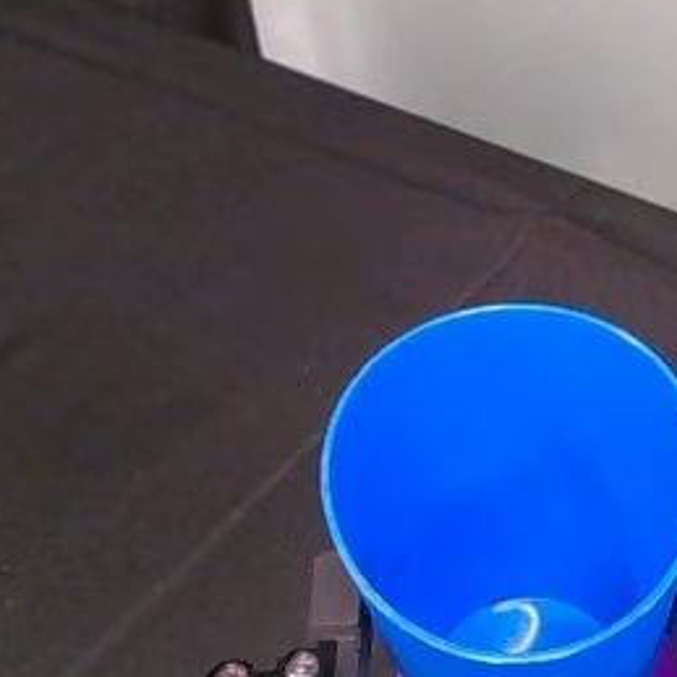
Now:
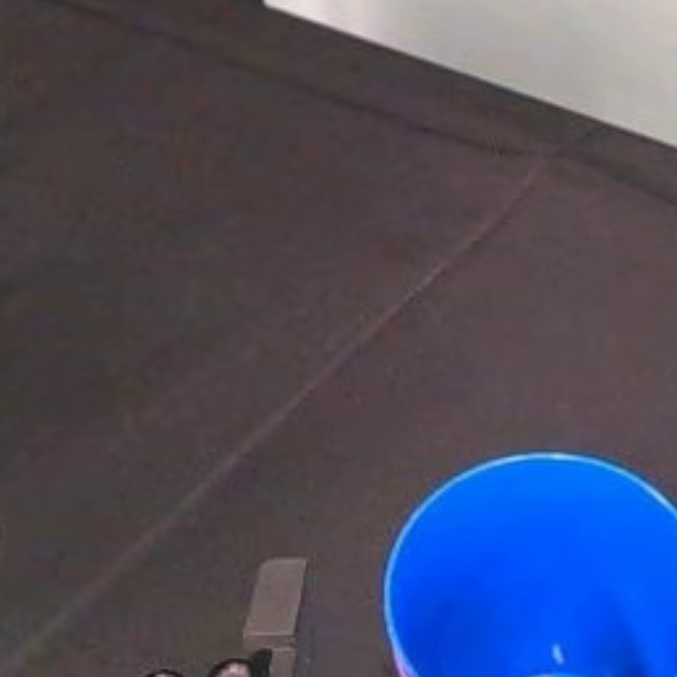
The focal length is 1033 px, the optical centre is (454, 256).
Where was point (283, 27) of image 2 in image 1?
[281, 80]
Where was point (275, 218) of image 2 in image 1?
[276, 274]
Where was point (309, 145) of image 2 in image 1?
[309, 200]
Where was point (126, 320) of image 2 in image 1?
[134, 374]
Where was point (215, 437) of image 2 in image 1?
[221, 492]
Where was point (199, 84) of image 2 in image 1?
[201, 139]
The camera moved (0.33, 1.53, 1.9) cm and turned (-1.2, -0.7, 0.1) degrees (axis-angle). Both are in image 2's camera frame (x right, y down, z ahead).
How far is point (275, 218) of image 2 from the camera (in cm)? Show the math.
Same point in image 1: (276, 274)
Lens distortion: small
Without the rotation = (276, 274) rotated by (1.2, 0.7, -0.1) degrees = (289, 253)
Shift in y = 253 - 218 = 35 px
Pixels from centre = 253 - 256 = -3 px
Depth = (focal length * move down - pixels from centre * move ahead) / shift = (1033 * 1.53 - (-3) * 1.9) / 35 = (1580.49 - (-5.7)) / 35 = 1586.19 / 35 = 45.3 cm
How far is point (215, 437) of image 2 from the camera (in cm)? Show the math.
Same point in image 1: (221, 492)
Lens distortion: small
Without the rotation = (221, 492) rotated by (1.2, 0.7, -0.1) degrees = (236, 469)
Shift in y = 469 - 437 = 32 px
Pixels from centre = 469 - 256 = 213 px
Depth = (focal length * move down - pixels from centre * move ahead) / shift = (1033 * 1.53 - 213 * 1.9) / 32 = (1580.49 - 404.7) / 32 = 1175.79 / 32 = 36.7 cm
